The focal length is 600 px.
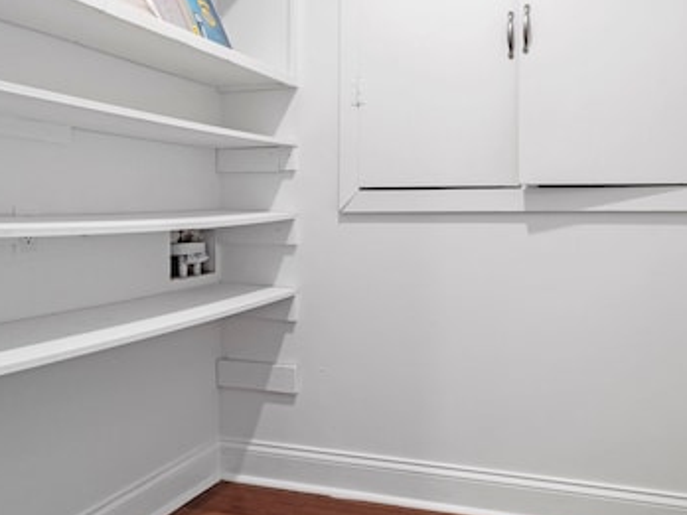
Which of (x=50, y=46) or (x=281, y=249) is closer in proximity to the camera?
(x=50, y=46)

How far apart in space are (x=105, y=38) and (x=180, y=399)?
3.72 feet

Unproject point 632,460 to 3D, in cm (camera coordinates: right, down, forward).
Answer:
(82, 57, 167)

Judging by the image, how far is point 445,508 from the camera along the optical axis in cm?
189

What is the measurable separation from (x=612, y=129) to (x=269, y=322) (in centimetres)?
128

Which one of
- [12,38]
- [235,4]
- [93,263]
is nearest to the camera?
[12,38]

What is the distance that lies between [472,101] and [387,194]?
1.31 ft

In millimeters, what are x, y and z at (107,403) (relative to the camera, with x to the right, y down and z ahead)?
(-636, 391, 1781)

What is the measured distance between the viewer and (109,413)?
179 centimetres

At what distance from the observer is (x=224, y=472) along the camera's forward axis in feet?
7.29

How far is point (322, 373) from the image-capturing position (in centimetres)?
206

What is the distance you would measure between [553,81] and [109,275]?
4.47 feet

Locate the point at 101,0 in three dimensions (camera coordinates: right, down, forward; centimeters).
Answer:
(-51, -55, 128)

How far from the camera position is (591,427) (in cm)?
171

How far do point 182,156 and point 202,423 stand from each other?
90cm

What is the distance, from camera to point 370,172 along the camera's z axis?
1.91 m

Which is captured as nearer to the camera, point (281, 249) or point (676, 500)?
point (676, 500)

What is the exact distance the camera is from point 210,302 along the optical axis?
5.81ft

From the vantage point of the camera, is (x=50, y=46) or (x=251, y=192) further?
(x=251, y=192)

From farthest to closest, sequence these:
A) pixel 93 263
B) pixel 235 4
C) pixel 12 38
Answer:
1. pixel 235 4
2. pixel 93 263
3. pixel 12 38

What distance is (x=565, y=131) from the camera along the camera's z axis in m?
1.62

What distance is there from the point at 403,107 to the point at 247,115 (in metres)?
0.58

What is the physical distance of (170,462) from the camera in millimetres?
2018
